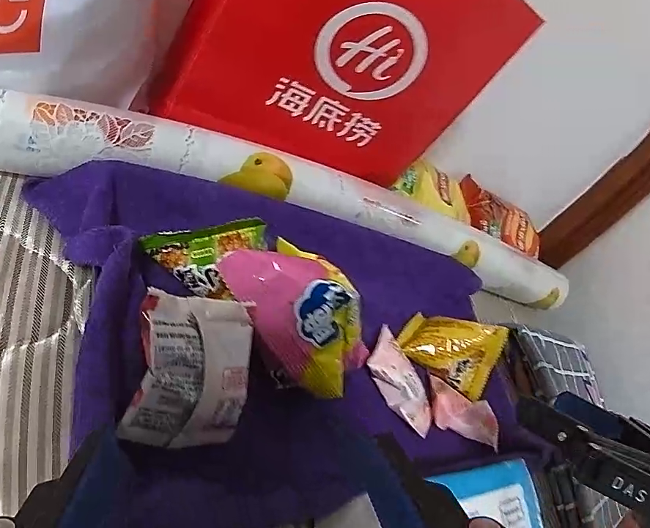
Of the green packet @ 201,251 and the white packet @ 186,374, the one sitting further away is the green packet.
From the lens, the red Haidilao bag @ 344,20 is about 28.3 cm away.
In the real scene, the purple towel @ 220,504 and the yellow triangular packet @ 450,354 are separated by 22.9 cm, point to point.
